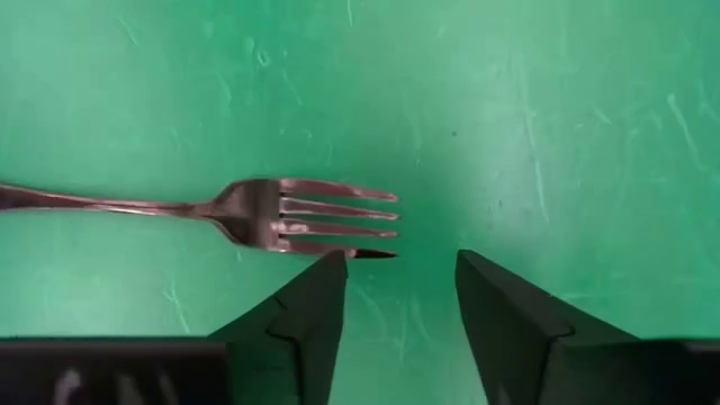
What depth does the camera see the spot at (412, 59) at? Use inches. 5.1in.
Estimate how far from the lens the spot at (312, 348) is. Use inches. 2.8in.
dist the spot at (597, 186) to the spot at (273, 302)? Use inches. 4.3in.
